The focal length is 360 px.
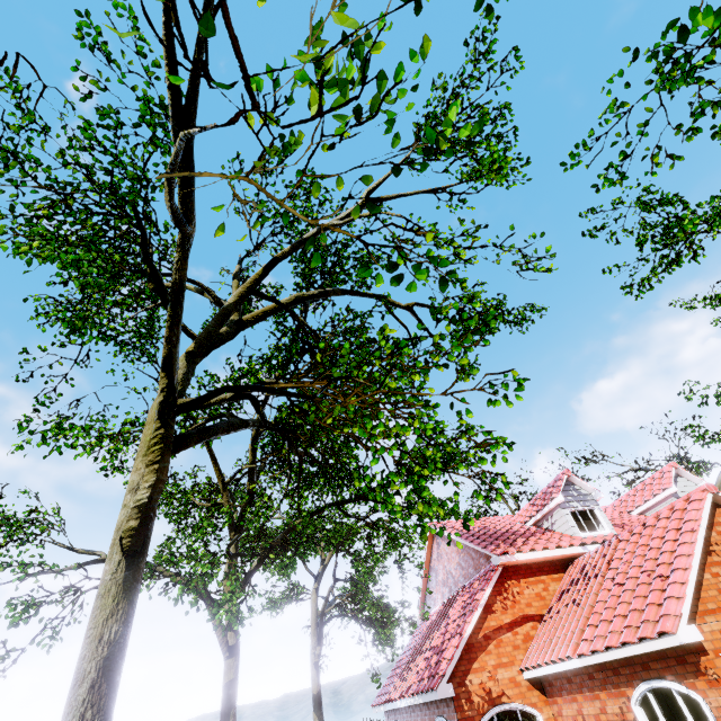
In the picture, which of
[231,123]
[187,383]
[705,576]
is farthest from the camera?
[705,576]

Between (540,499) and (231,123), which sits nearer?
(231,123)

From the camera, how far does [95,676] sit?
13.0 ft

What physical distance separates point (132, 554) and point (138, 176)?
6.81 metres

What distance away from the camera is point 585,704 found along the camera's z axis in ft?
30.7

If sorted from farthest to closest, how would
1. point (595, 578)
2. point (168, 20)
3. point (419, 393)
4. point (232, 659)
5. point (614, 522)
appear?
1. point (614, 522)
2. point (232, 659)
3. point (595, 578)
4. point (419, 393)
5. point (168, 20)

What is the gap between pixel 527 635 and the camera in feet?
38.6

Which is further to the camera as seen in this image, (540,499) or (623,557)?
(540,499)

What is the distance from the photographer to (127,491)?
5324 mm

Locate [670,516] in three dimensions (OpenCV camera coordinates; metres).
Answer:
(8.39, 4.22, 9.74)

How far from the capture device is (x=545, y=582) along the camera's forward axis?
42.7 feet

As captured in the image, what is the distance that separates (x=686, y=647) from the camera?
23.0 ft

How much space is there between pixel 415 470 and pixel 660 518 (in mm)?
8403

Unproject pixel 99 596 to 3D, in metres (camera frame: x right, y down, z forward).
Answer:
(-3.22, 2.92, 4.46)

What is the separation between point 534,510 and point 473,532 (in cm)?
327

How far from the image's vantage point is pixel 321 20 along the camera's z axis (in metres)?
2.16

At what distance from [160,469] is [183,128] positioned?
4397mm

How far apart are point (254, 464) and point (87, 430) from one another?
23.6ft

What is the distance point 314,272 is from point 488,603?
41.6 ft

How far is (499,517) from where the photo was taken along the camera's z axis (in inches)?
765

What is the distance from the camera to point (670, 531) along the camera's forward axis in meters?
9.09

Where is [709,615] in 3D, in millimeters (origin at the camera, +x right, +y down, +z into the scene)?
(7076, 5179, 7316)

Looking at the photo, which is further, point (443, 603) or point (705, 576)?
point (443, 603)
